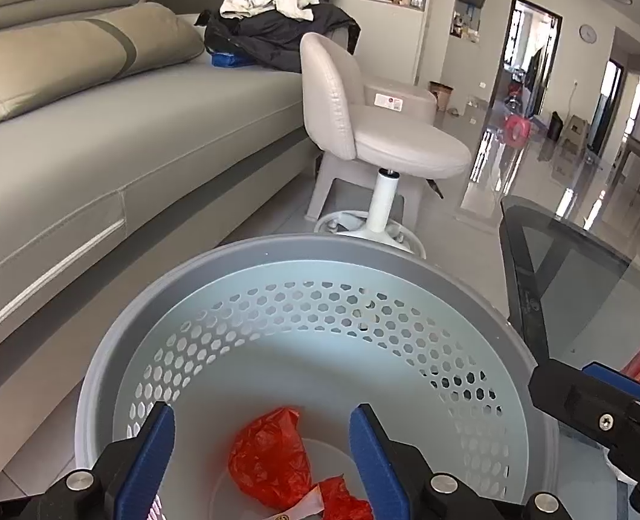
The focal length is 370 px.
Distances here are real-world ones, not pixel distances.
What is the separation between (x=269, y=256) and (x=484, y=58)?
5.418m

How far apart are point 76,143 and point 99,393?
358 mm

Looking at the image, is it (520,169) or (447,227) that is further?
(520,169)

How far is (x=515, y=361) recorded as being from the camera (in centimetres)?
20.4

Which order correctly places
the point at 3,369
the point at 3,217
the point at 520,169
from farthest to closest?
1. the point at 520,169
2. the point at 3,369
3. the point at 3,217

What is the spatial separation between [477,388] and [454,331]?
0.044 meters

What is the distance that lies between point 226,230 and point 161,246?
223 millimetres

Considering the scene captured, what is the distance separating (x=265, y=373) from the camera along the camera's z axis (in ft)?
1.032

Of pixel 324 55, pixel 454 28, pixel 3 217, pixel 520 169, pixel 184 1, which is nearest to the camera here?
pixel 3 217

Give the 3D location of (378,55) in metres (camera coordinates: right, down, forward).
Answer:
(0.392, -1.240, 1.991)

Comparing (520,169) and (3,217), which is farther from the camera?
(520,169)

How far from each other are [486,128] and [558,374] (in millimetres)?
4260

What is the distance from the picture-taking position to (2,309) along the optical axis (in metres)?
0.255

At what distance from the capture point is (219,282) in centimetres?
24.2

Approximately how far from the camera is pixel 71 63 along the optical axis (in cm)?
67.1

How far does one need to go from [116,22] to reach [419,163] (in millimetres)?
916

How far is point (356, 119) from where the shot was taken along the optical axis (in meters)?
0.728

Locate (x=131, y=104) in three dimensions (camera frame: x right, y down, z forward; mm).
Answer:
(-304, -278, 534)

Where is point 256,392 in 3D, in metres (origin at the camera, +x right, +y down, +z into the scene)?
(-0.057, 0.121, 0.321)

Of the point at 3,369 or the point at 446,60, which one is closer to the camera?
the point at 3,369

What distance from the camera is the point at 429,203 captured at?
1557mm

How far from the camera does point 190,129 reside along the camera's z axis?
49.8 cm

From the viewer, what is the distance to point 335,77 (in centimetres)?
57.3
